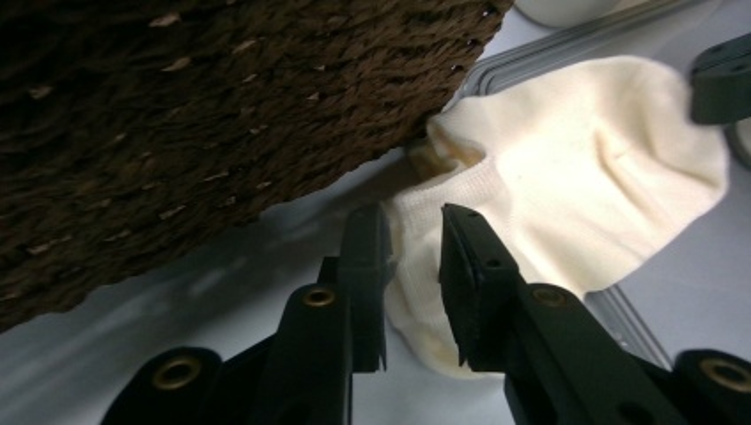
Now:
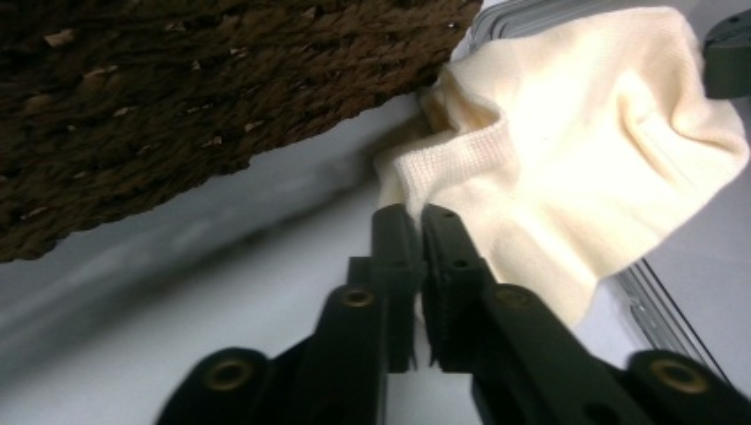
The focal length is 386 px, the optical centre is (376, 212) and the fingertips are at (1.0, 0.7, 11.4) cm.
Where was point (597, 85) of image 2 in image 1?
[574, 127]
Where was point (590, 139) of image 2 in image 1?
[569, 174]
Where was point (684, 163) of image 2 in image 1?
[660, 195]
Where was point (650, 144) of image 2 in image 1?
[627, 177]
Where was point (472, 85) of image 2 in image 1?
[458, 131]
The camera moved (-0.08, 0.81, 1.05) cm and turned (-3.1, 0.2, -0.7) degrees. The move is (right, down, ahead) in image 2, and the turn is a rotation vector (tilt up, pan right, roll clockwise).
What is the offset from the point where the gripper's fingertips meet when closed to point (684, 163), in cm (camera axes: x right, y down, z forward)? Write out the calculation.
In image 1: (660, 195)
Lens distortion: small
With the camera's turn undone = (660, 195) rotated by (3.1, -0.2, 0.7) degrees = (659, 178)
Shift in x = 659 − 684 = -25 px
Pixels from centre = 659 − 376 = 283 px
Depth = (focal length × move right − pixels from centre × move ahead) / shift = (386 × (-0.08) − 283 × 1.05) / (-25) = (-30.88 − 297.15) / (-25) = -328.03 / (-25) = 13.1 cm
Right of the camera ≈ 10.6 cm
Down from the camera ≈ -1.7 cm
Offset = (right, down, depth) − fingertips = (10.6, -1.7, 13.1) − (1.0, 0.7, 11.4) = (9.6, -2.4, 1.7) cm
Is that point where the fingertips would close? no
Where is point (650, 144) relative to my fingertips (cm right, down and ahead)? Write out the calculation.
In image 1: (627, 177)
Lens distortion: small
With the camera's turn undone = (627, 177) rotated by (3.1, -0.2, 0.7) degrees = (627, 159)
Shift in x = 627 − 650 = -23 px
Pixels from centre = 627 − 376 = 251 px
Depth = (focal length × move right − pixels from centre × move ahead) / shift = (386 × (-0.08) − 251 × 1.05) / (-23) = (-30.88 − 263.55) / (-23) = -294.43 / (-23) = 12.8 cm
Right of the camera = (x − centre x) × depth / focal length = (650 − 376) × 12.8 / 386 = 9.1 cm
Down from the camera = (y − centre y) × depth / focal length = (144 − 212) × 12.8 / 386 = -2.3 cm
Offset = (right, down, depth) − fingertips = (9.1, -2.3, 12.8) − (1.0, 0.7, 11.4) = (8.1, -3.0, 1.4) cm
Is that point where the fingertips would close? no
